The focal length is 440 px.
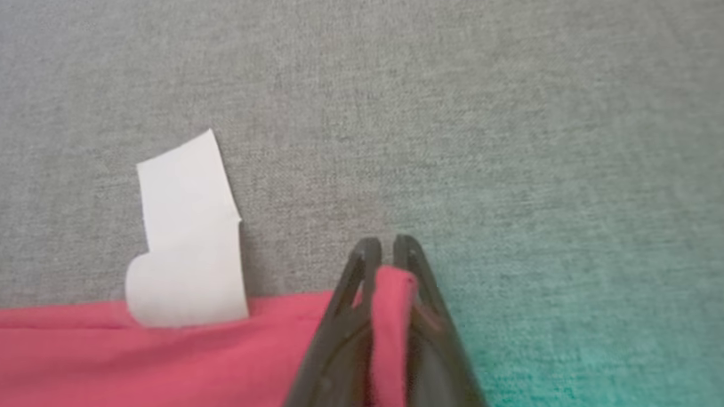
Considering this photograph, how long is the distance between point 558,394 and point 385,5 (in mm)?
127

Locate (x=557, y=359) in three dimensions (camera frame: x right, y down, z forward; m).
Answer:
(0.042, 0.033, 0.091)

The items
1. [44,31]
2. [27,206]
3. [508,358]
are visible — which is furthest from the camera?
[44,31]

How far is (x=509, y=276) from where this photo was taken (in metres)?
0.10

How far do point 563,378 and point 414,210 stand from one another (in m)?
0.05

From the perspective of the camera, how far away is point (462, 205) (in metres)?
0.11

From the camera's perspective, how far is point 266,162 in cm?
12.7

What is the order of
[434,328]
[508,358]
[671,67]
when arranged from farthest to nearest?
[671,67] > [508,358] > [434,328]

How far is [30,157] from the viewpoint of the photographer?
147 millimetres

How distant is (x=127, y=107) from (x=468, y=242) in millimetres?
119

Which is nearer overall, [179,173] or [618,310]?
[618,310]

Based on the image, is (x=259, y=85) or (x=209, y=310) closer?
(x=209, y=310)

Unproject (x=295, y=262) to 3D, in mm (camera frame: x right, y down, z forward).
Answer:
(-17, 15, 111)

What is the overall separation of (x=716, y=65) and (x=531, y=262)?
79 millimetres

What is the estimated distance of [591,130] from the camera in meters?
0.11

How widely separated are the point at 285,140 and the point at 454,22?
0.07 m

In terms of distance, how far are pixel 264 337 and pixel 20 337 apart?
69mm

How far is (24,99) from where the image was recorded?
0.16m

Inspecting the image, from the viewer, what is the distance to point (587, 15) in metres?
0.13

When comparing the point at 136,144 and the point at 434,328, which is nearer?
the point at 434,328

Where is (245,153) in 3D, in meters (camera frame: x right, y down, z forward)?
(-0.034, -0.015, 0.129)

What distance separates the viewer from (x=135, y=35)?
0.551 feet

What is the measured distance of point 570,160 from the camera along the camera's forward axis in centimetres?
11.0
